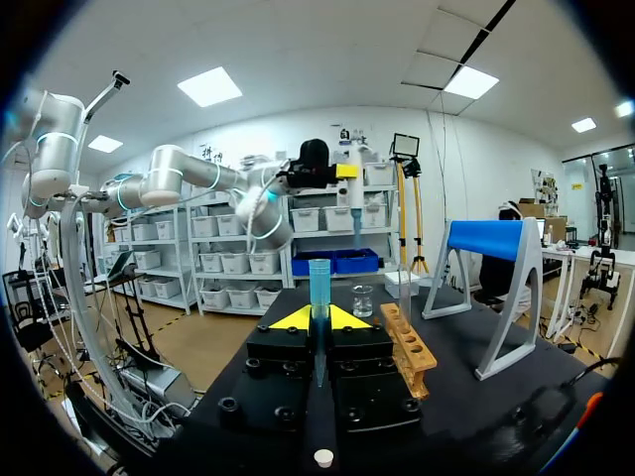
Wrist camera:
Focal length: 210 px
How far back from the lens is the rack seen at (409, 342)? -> 0.295 m
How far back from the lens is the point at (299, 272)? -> 2.049 m
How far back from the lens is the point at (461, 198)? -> 2.461 m
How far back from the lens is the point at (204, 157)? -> 2.629 m
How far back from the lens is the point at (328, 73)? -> 1.793 m
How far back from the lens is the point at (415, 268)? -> 2.316 m
